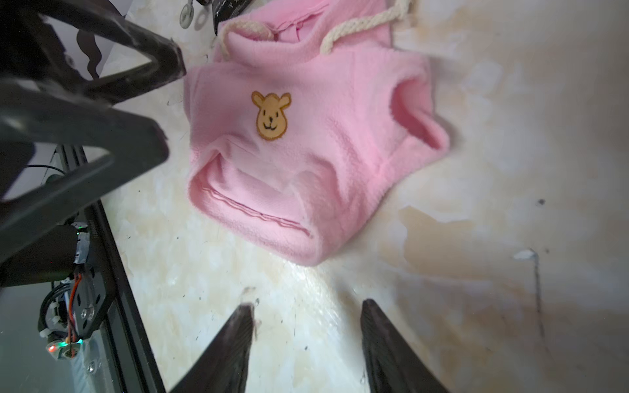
In image space, the end effector points at the small pink hoodie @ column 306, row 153 after moving up.
